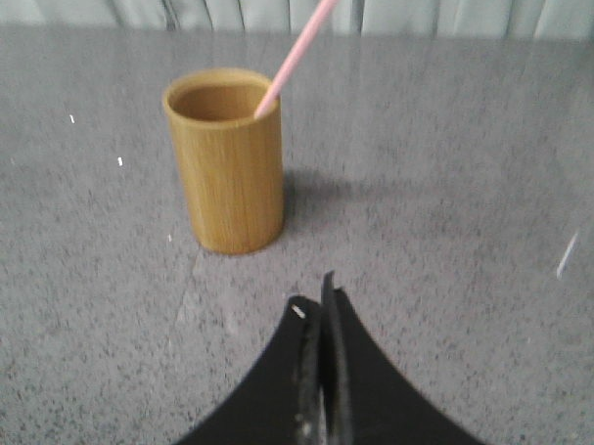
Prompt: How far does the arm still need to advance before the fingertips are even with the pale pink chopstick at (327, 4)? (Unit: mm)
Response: around 214 mm

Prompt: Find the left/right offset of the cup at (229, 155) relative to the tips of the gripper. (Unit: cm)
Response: left 6.0 cm

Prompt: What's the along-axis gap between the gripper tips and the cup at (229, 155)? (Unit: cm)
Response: around 22.0 cm

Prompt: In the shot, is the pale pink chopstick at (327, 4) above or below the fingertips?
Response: above

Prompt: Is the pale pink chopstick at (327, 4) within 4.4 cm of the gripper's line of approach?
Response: no

